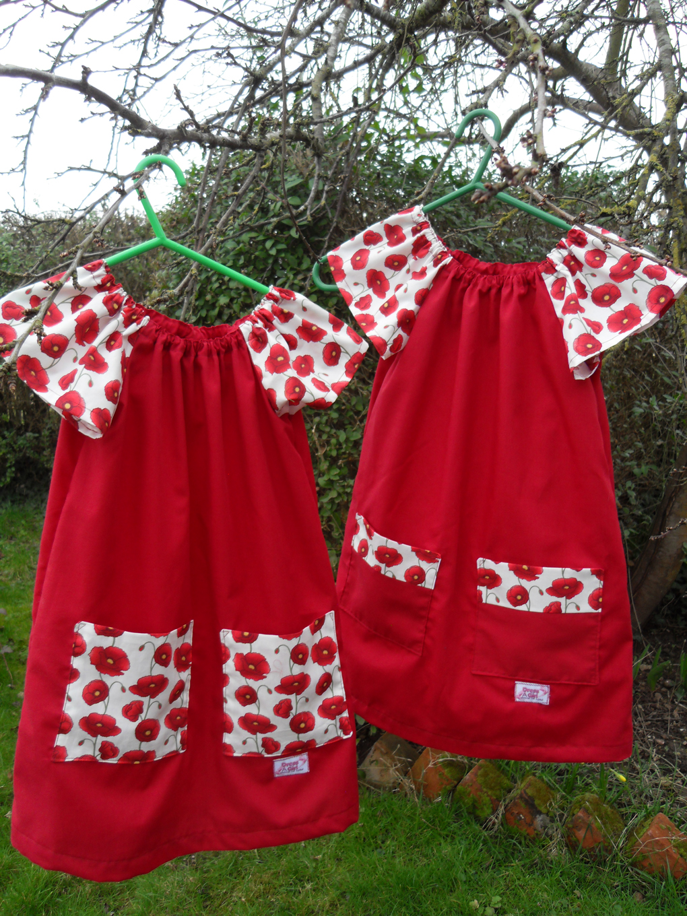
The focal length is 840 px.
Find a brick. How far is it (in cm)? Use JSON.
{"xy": [483, 789], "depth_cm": 133.9}
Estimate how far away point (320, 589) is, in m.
0.894
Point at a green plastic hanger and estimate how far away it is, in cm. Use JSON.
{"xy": [466, 190], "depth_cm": 88.8}
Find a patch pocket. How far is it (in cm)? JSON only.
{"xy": [125, 696], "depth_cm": 82.6}
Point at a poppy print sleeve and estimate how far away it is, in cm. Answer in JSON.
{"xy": [389, 277], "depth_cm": 92.4}
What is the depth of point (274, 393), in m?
0.856
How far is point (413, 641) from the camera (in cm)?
93.8
